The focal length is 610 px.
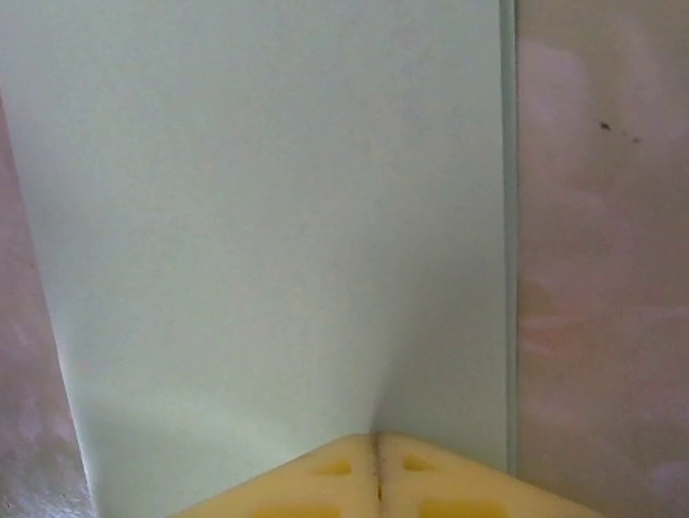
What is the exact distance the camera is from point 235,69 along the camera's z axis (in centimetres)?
9.2

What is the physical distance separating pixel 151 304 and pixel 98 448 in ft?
0.15

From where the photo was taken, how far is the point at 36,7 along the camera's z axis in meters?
0.11

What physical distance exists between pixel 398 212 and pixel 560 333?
0.03m

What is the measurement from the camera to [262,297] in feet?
0.33

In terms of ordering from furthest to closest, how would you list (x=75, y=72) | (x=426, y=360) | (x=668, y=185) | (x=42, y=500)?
(x=42, y=500) → (x=75, y=72) → (x=426, y=360) → (x=668, y=185)

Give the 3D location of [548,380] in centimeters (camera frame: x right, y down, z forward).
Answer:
(2.6, 1.6, 7.8)

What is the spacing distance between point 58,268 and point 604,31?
0.12m

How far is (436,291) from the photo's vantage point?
0.08 meters

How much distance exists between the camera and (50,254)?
5.23 inches

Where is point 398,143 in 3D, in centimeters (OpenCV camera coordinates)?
(0.7, -1.5, 8.0)

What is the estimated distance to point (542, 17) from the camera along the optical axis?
0.07 metres

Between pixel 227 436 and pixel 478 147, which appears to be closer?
pixel 478 147

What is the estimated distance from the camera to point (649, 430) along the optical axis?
7.3cm

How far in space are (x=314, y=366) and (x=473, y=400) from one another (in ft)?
0.09

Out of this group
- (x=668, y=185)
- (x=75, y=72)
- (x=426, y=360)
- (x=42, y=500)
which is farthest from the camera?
(x=42, y=500)

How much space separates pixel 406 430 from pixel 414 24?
0.192 ft

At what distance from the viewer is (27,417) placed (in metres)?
0.16

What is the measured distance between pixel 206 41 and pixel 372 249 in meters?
0.04

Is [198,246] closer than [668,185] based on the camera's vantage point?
No

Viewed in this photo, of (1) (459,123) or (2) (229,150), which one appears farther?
(2) (229,150)

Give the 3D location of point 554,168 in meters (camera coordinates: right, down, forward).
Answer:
(0.025, -0.011, 0.070)

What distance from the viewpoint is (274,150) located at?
9.2 centimetres
